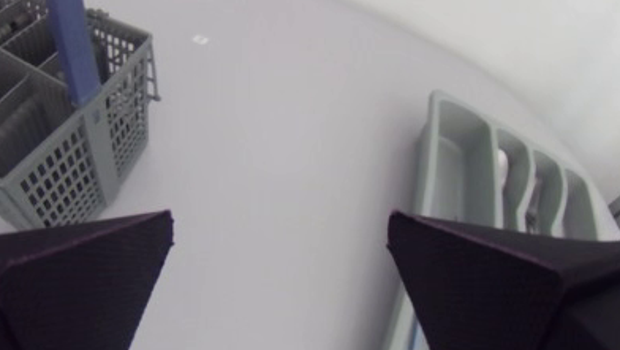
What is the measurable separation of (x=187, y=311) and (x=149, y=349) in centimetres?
4.1

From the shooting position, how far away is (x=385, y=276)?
305 mm

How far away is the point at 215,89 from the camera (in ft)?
1.234

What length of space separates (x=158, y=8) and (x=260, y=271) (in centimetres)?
38.7

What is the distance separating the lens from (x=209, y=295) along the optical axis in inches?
9.92

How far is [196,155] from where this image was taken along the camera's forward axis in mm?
319

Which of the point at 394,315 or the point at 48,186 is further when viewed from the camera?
the point at 394,315

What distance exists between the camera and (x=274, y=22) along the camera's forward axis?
1.609ft

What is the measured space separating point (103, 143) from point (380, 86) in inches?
14.24

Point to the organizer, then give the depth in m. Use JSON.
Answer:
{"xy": [470, 170], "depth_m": 0.400}

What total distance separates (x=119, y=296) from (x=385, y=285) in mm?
263

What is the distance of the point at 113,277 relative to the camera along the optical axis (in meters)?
0.067

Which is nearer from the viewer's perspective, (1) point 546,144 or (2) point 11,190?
(2) point 11,190

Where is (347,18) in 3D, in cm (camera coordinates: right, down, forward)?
(6.6, -26.1, 56.4)

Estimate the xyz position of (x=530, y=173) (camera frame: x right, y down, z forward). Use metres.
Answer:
(0.267, 0.006, 0.377)

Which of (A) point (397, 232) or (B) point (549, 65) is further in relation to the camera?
(B) point (549, 65)

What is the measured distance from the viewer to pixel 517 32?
551 mm

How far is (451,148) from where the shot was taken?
433 millimetres
